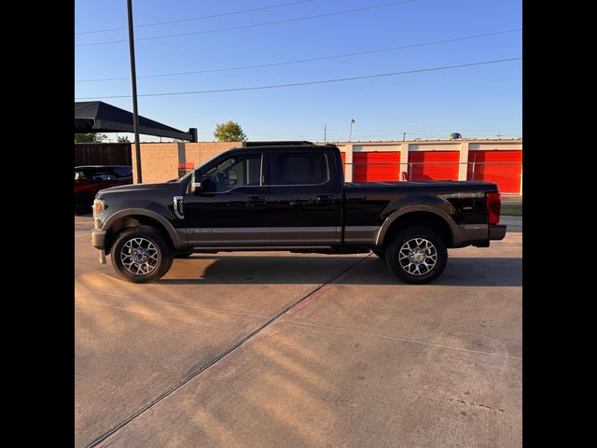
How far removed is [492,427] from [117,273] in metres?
5.64

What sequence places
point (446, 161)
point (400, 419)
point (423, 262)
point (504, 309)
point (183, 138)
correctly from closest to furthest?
point (400, 419) < point (504, 309) < point (423, 262) < point (183, 138) < point (446, 161)

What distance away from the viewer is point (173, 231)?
5.63 meters

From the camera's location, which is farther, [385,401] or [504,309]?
[504,309]

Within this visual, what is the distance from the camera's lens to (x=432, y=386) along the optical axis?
2975mm

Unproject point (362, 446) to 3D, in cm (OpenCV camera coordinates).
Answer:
(37, 130, 232)

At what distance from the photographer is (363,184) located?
6020mm

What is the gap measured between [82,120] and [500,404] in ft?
55.8

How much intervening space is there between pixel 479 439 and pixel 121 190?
17.3 feet

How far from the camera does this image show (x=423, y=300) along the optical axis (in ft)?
16.4

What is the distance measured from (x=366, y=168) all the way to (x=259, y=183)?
28889 mm

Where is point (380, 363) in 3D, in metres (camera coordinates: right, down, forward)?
(0.69, 1.17, 3.33)

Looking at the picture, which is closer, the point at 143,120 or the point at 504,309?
the point at 504,309

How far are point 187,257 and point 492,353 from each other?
4776 mm

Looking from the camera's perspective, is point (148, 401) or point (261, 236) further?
point (261, 236)

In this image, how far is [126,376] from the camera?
10.3 feet

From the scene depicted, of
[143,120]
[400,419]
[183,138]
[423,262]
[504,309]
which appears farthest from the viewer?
[183,138]

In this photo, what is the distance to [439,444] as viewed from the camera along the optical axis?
2.34m

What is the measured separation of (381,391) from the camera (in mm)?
2908

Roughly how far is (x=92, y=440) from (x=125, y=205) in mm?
3763

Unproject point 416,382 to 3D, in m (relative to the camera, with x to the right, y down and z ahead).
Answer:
(0.91, 1.22, 3.05)

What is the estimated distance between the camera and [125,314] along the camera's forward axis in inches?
179

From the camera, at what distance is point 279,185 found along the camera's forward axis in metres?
5.70
